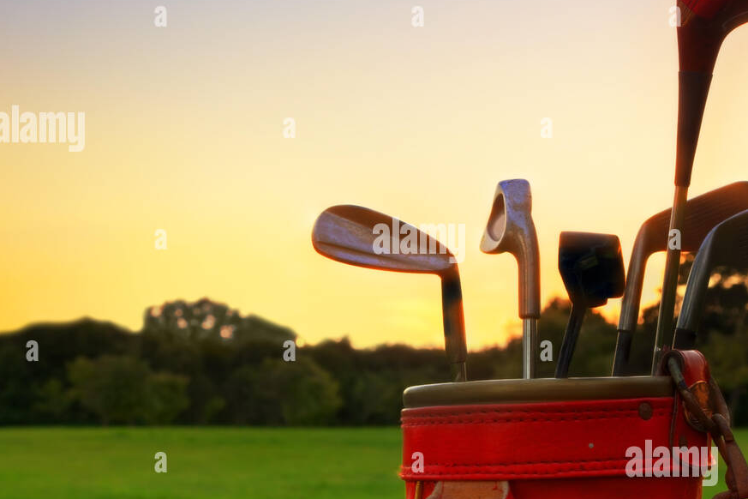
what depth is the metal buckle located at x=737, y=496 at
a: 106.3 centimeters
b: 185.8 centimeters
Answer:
a
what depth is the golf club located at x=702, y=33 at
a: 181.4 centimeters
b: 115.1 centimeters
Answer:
b
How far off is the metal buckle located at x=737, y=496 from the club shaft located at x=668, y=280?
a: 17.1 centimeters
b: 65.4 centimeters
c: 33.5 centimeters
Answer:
a
